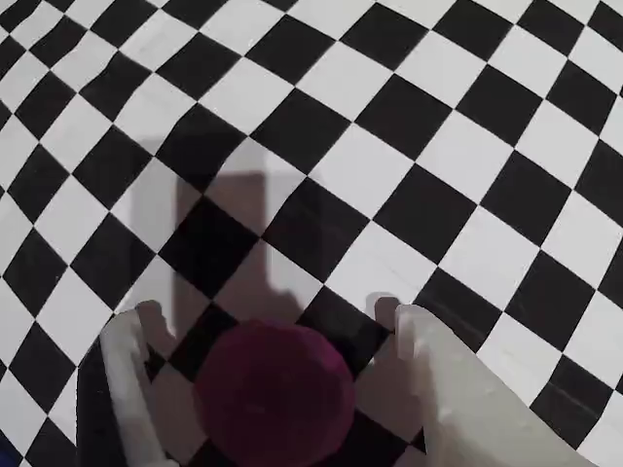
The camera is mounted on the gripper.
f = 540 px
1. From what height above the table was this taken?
The lens's height over the table is 12.8 centimetres.
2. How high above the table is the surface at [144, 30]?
Relative to the table, the height of the surface at [144, 30] is 0.0 centimetres.
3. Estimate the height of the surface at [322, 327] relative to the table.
Measured up from the table, the surface at [322, 327] is at 0.0 centimetres.
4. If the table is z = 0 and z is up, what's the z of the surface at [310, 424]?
Relative to the table, the height of the surface at [310, 424] is 2.5 centimetres.
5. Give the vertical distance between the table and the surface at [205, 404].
The surface at [205, 404] is 2.5 centimetres above the table.
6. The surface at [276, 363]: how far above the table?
Relative to the table, the height of the surface at [276, 363] is 2.6 centimetres.
